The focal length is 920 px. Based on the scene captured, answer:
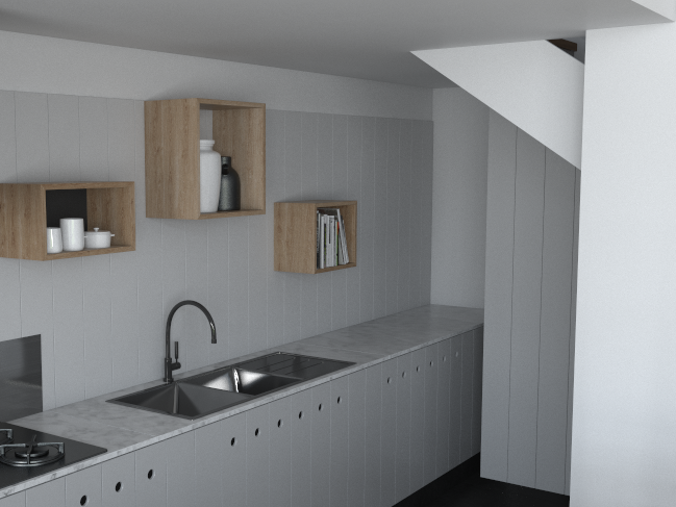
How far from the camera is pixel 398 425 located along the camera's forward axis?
4623 mm

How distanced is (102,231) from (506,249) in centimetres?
237

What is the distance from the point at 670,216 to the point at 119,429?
6.77 feet

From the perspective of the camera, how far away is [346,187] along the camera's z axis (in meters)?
5.17

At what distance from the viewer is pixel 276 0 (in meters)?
2.68

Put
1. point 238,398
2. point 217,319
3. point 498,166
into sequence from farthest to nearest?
1. point 498,166
2. point 217,319
3. point 238,398

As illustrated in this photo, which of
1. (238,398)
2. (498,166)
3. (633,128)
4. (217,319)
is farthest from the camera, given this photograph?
(498,166)

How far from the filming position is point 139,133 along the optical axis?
374cm

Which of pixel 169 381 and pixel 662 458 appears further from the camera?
pixel 169 381

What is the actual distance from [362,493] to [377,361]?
624 mm

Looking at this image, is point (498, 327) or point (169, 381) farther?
point (498, 327)

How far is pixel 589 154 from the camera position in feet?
11.3

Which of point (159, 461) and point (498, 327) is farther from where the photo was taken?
point (498, 327)

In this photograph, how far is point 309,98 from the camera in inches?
190

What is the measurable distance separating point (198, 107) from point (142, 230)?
0.57m

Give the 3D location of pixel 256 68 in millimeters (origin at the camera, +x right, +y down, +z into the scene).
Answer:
(-395, -892, 4417)

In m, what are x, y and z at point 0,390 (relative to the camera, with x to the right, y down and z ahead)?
(-1.21, 0.50, 3.21)

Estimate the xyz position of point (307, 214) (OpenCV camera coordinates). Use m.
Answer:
(-0.15, -0.19, 4.48)

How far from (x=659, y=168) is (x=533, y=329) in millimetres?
1706

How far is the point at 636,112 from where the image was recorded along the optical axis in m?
3.36

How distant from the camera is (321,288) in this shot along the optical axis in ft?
16.4

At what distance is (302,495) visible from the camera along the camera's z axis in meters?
3.91

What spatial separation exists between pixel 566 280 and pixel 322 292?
49.4 inches
